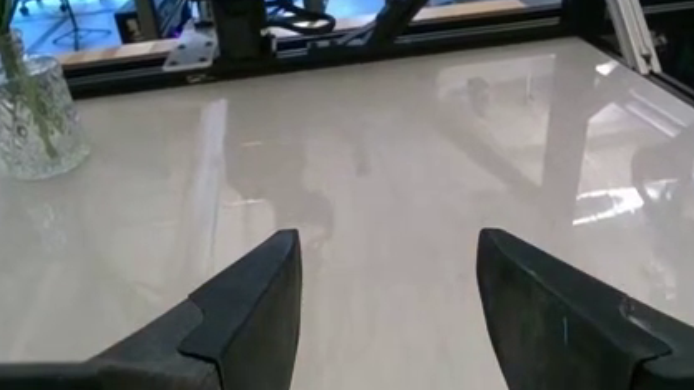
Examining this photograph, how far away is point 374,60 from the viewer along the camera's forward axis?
56.3cm

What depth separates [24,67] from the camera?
1.230 ft

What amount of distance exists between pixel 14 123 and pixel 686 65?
660 mm

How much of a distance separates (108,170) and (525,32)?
0.43m

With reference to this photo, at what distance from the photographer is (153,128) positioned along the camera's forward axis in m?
0.47

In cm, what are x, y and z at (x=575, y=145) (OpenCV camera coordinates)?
(16.4, -3.6, 38.8)

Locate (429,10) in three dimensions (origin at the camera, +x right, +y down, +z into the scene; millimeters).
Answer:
(104, -233, 670)

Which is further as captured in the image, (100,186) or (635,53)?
(635,53)

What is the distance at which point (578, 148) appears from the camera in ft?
1.26

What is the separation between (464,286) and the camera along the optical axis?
281mm

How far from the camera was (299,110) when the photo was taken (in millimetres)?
478

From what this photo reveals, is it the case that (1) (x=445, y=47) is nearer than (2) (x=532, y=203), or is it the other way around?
(2) (x=532, y=203)

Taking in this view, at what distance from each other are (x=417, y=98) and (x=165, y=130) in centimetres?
22.5

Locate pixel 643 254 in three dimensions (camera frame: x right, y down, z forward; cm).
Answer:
(15.7, 3.1, 28.8)

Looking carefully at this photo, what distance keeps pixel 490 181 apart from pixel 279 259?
28.8 centimetres

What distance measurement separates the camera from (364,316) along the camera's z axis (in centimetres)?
26.9

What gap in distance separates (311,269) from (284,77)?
29.8 cm

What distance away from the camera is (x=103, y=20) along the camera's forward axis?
347.8 centimetres

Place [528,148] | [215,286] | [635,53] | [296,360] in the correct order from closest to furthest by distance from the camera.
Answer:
1. [215,286]
2. [296,360]
3. [528,148]
4. [635,53]

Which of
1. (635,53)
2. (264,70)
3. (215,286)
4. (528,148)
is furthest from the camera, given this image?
(264,70)

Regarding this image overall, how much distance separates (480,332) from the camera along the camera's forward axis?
0.26 metres

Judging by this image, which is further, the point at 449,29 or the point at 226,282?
the point at 449,29

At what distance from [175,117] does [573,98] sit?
1.153ft
